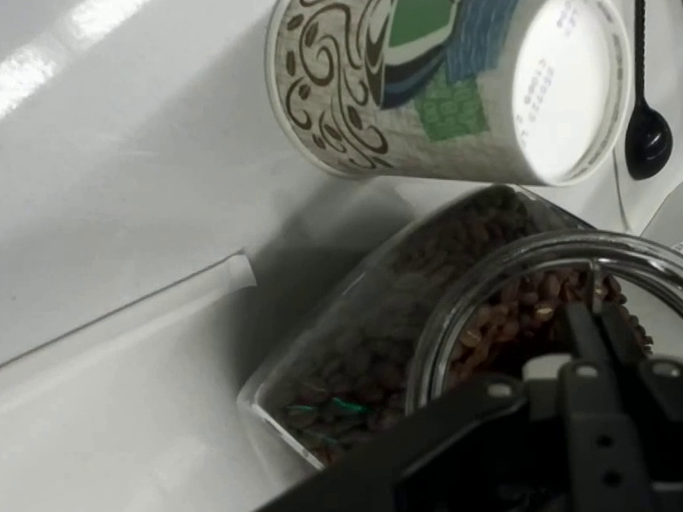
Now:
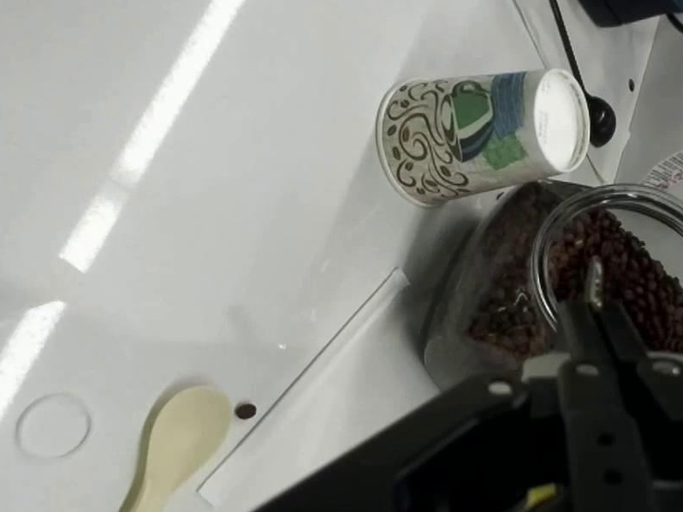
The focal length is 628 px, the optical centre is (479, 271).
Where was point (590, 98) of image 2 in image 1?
[645, 106]
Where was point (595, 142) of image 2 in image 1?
[633, 169]
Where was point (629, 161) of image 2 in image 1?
[671, 213]
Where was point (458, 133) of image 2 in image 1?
[386, 54]
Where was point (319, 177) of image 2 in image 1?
[116, 49]
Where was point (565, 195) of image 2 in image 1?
[545, 226]
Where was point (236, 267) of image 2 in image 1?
out of view
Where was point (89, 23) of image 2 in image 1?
out of view
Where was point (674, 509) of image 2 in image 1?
on the gripper
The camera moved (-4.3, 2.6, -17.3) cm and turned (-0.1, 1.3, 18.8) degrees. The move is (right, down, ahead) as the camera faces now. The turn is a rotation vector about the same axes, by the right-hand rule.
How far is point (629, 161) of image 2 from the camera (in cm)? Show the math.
In image 1: (671, 213)
Lens distortion: small
With the camera's turn undone = (671, 213) rotated by (0.1, -1.3, -18.8) degrees = (627, 156)
Shift in y = 156 - 161 = -5 px, too small to triangulate
Depth by eye: about 66.2 cm
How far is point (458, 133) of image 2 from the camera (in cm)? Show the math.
In image 1: (386, 54)
Lens distortion: small
With the camera's turn undone = (386, 54) rotated by (0.1, -1.3, -18.8) degrees = (306, 96)
Shift in x = 306 - 458 = -152 px
Pixels from centre = 306 - 479 = -173 px
Depth = (focal length * move right - pixels from centre * move ahead) / shift = (628 * (-4.3) - (-173) * (-17.3)) / (-152) = (-2700.4 - 2992.9) / (-152) = -5693.3 / (-152) = 37.5 cm
